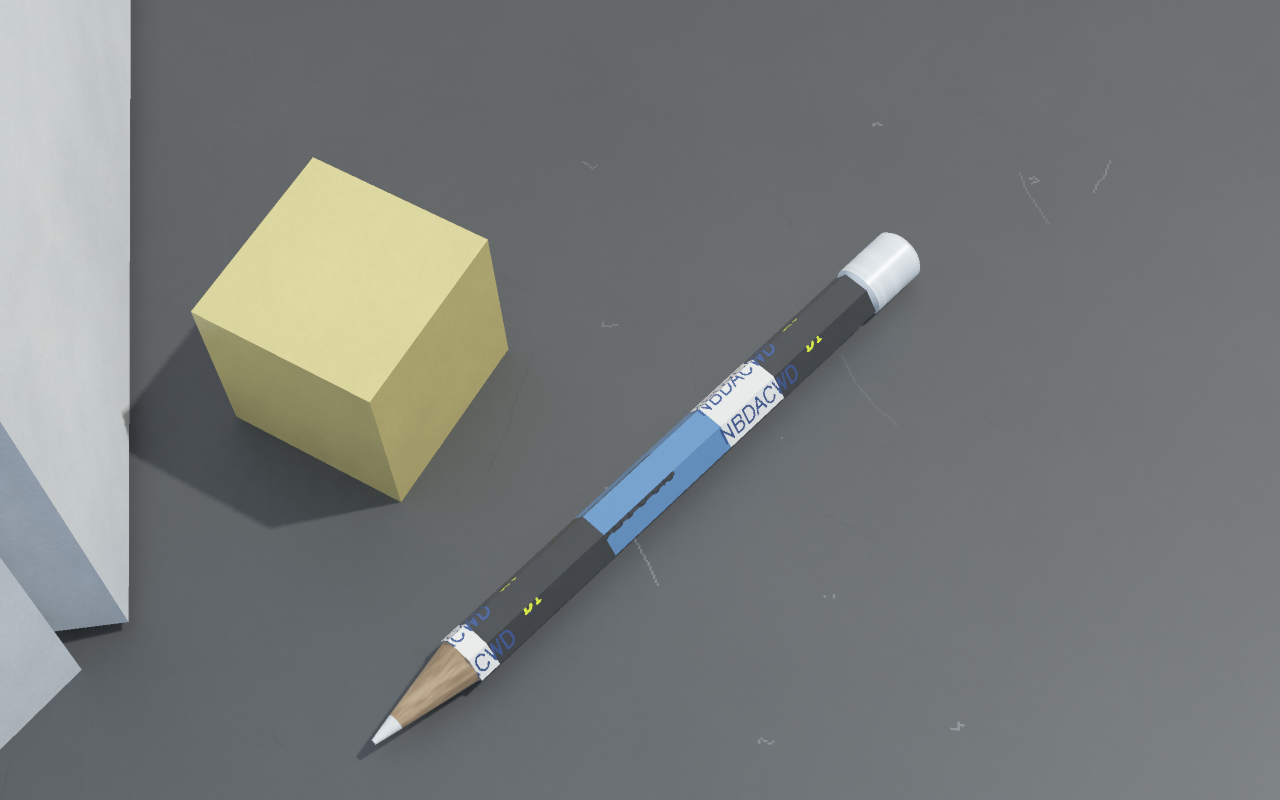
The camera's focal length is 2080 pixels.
What depth would a depth sensor at the camera report for the pencil at 657,478? Answer: Estimated at 14.9 inches.
So how far away from us is the cube at 355,327 in this picture? Answer: Its depth is about 14.3 inches.
Depth to point 18,589, please. Answer: Point 18,589 sits about 13.5 inches away.
How far away does point 399,457 sit from the point where this was shot? Answer: I'd say 14.9 inches.
how far away is point 399,457 from point 18,589 Answer: approx 2.8 inches
distance camera point 989,584 Answer: It's roughly 14.8 inches from the lens.
